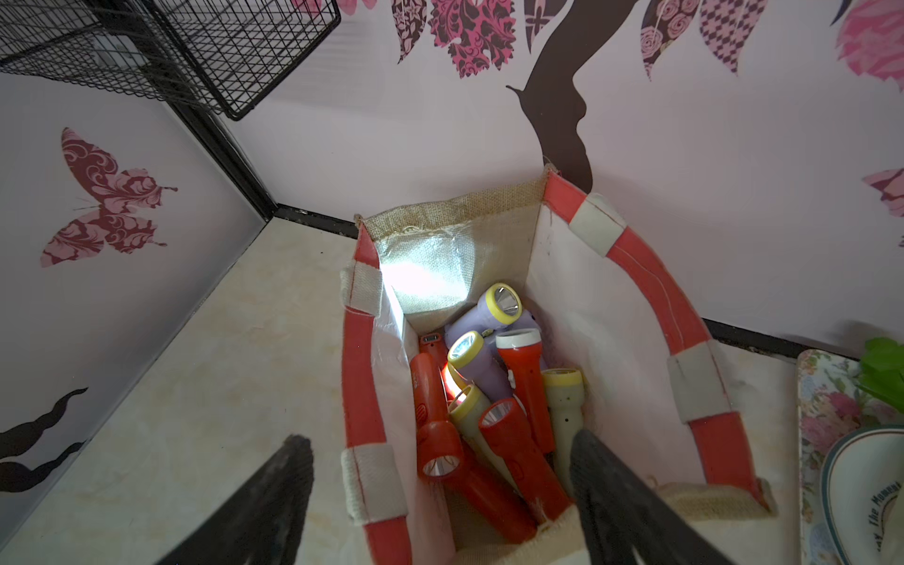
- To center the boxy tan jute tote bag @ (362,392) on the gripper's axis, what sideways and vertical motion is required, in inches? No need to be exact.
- left by 2 in / down by 3 in
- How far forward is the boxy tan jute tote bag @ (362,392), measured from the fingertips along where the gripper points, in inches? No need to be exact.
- 4 in
